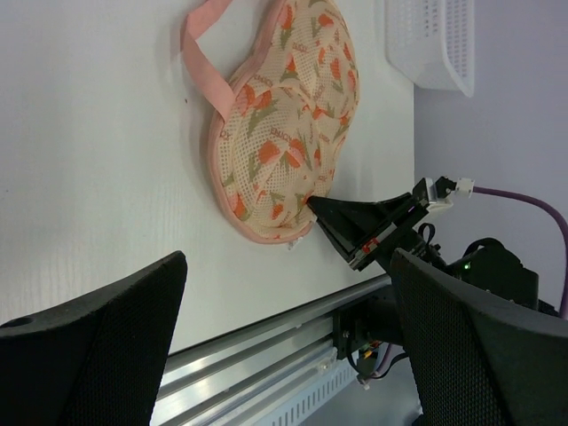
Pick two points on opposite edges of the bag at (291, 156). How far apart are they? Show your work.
Real size ≈ 21.4 cm
Opposite edges: (261, 26), (309, 228)
Size in pixels = √((309 - 261)² + (228 - 26)²) = 208 px
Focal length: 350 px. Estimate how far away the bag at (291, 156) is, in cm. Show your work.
Distance from the camera = focal length × real size / size in pixels = 350 × 21.4 / 208 = 36.0 cm
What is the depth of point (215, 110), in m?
0.29
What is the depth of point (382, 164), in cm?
60.1
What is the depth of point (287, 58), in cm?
34.1
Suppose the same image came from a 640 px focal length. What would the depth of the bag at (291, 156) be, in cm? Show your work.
Distance from the camera = focal length × real size / size in pixels = 640 × 21.4 / 208 = 65.8 cm
